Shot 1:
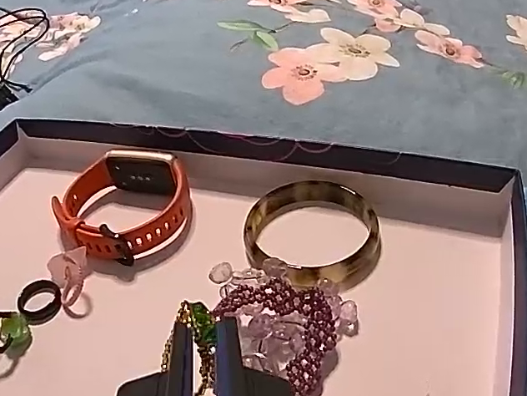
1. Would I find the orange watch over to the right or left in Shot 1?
left
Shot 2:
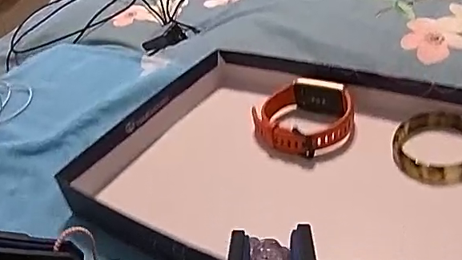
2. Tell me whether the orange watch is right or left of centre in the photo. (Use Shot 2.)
right
